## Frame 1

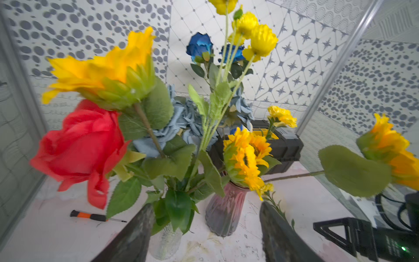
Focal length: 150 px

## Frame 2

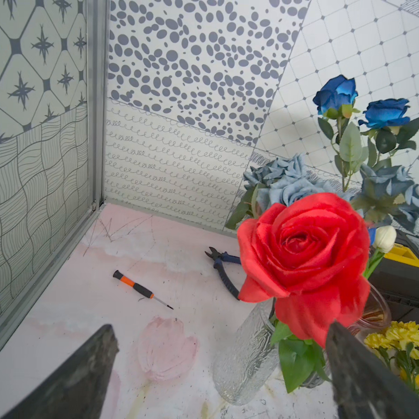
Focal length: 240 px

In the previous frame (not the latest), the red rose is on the left.
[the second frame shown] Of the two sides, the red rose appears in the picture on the right.
